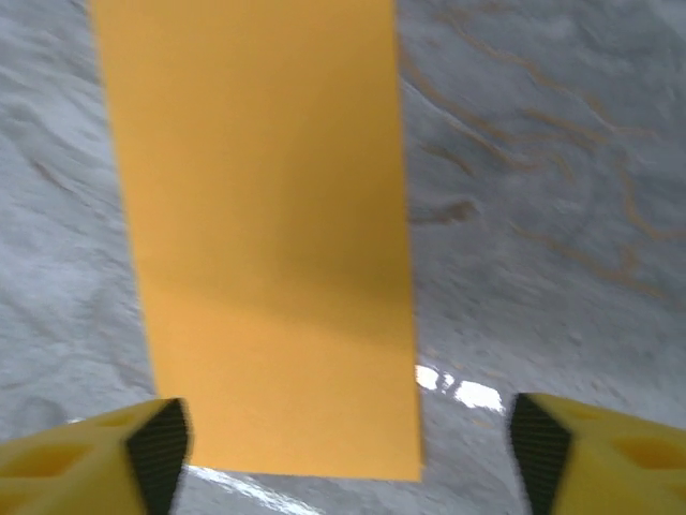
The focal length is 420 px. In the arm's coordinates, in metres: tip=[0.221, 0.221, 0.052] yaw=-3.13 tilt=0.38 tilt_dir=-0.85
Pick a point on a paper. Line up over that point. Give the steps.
Paper: pixel (263, 214)
Going straight down, the gripper lands at: (380, 349)
Gap right in the image ≈ -0.037 m
Gap up in the image ≈ 0.043 m
Image right, in the arm's axes = (cos(yaw), sin(yaw)) = (cos(-3.13), sin(-3.13)) = (-1.000, -0.012)
Image up, in the arm's axes = (-sin(yaw), cos(yaw)) = (0.012, -1.000)
Move = gap right × image right + gap up × image up = -0.037 × (-1.000, -0.012) + 0.043 × (0.012, -1.000) = (0.038, -0.043) m
Target = tip + move = (0.221, 0.221) + (0.038, -0.043) = (0.259, 0.178) m
Length of the move = √(0.038² + (-0.043)²) = 0.057 m
Already lined up (within 0.02 m)? 0.057 ≥ 0.02, so no
